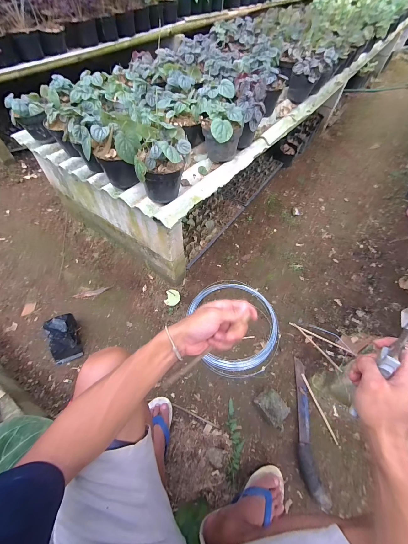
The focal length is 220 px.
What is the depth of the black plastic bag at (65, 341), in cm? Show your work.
Edge pixels: (58, 315), (71, 361)
True size ≈ 17.1 cm
Size in the image = √((71 - 58)² + (361 - 315)²) = 48 px
Distance = focal length × true size / size in the image = 220 × 17.1 / 48 = 78.4 cm
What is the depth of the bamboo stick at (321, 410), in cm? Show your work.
Edge pixels: (301, 373), (338, 446)
True size ≈ 27.4 cm
Size in the image = √((338 - 301)² + (446 - 373)²) = 82 px
Distance = focal length × true size / size in the image = 220 × 27.4 / 82 = 73.5 cm
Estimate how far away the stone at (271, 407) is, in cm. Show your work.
Edge pixels: (256, 396), (283, 430)
True size ≈ 13.9 cm
Size in the image = √((283 - 256)² + (430 - 396)²) = 43 px
Distance = focal length × true size / size in the image = 220 × 13.9 / 43 = 71.1 cm
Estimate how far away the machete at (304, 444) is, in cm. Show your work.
Edge pixels: (294, 357), (325, 511)
True size ≈ 50.0 cm
Size in the image = √((325 - 294)² + (511 - 357)²) = 157 px
Distance = focal length × true size / size in the image = 220 × 50.0 / 157 = 70.1 cm
